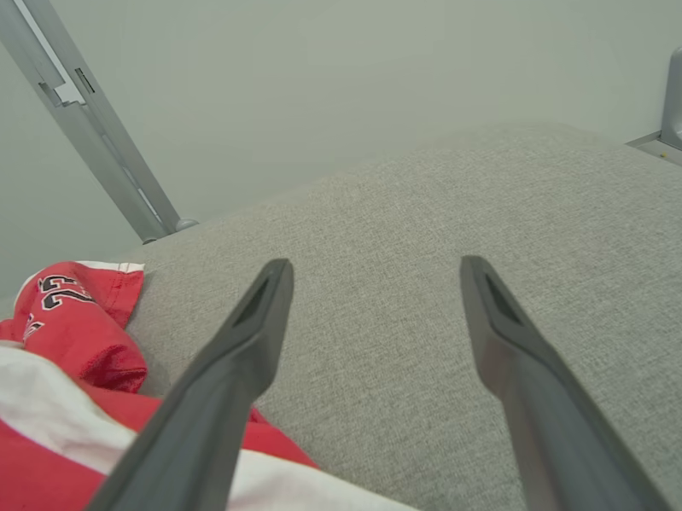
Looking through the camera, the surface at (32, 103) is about 57.3 centimetres away.
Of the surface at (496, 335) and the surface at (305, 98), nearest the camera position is the surface at (496, 335).
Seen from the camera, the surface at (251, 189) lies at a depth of 71.3 centimetres.
